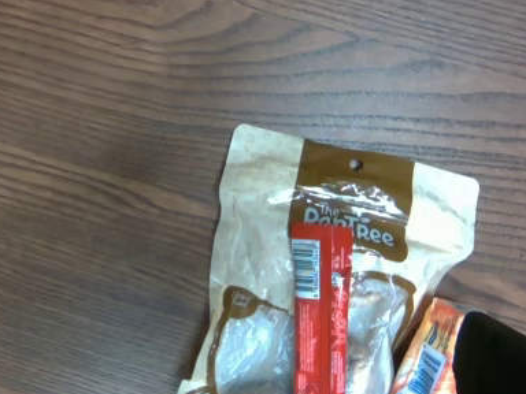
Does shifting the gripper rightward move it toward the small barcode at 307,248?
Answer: Yes
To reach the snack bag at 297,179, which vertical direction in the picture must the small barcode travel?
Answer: Up
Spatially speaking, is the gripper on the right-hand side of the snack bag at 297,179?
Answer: No
